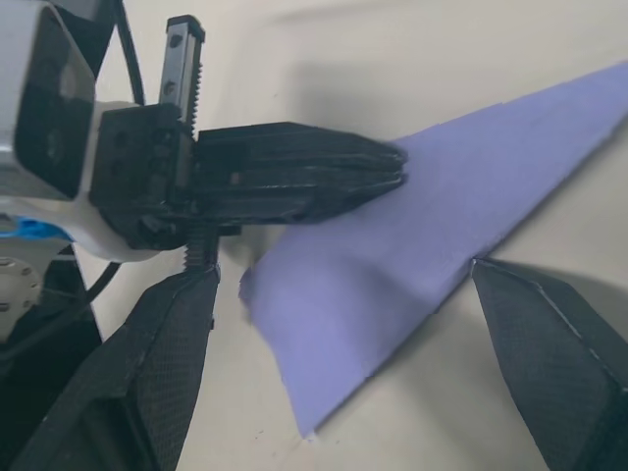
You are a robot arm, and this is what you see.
For this image, determine the depth of the paper at pixel column 442, row 225. Roughly is fine. Use a full sentence. The scene depth at the paper at pixel column 442, row 225 is 10cm.
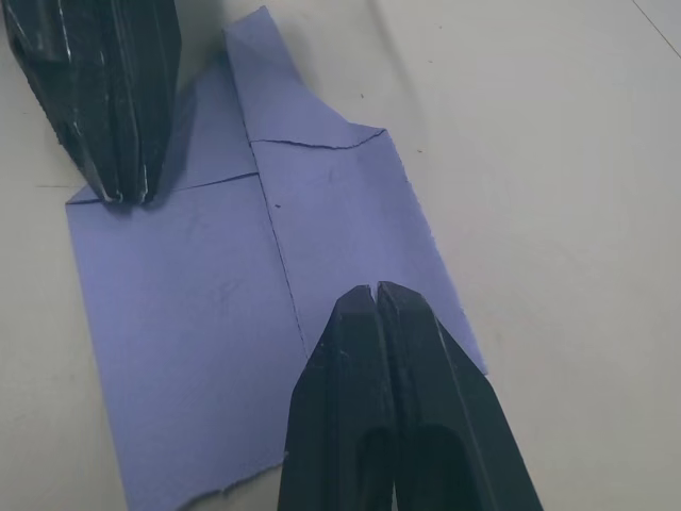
For this image, determine the depth of the paper at pixel column 203, row 309. Roughly is fine. Use a full sentence. The scene depth at the paper at pixel column 203, row 309 is 10cm.
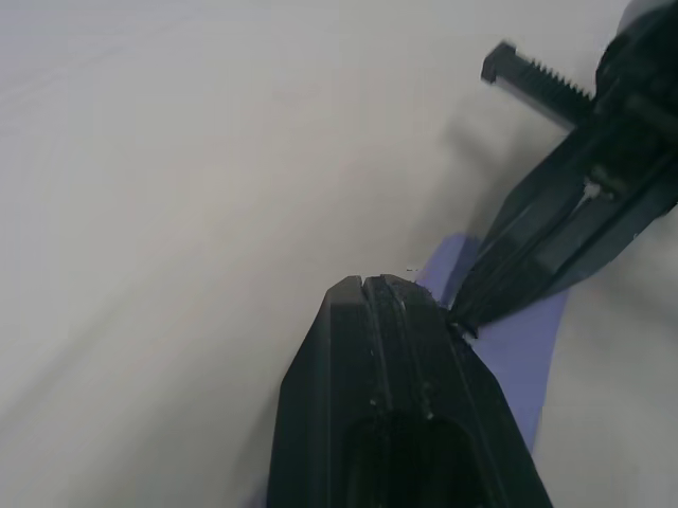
For this image, determine the depth of the spot at pixel column 430, row 284. Roughly is fine. Use a full sentence. The scene depth at the spot at pixel column 430, row 284 is 13cm.
